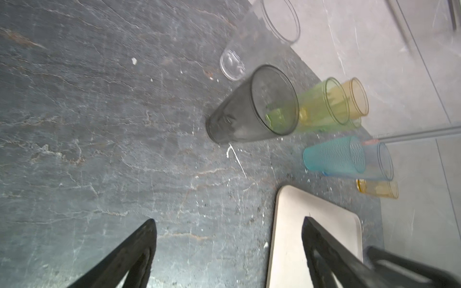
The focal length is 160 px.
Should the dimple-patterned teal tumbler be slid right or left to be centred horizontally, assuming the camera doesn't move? left
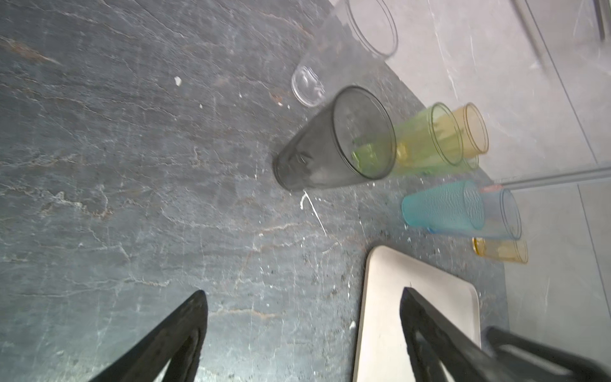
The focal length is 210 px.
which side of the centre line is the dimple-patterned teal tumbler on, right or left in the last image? right
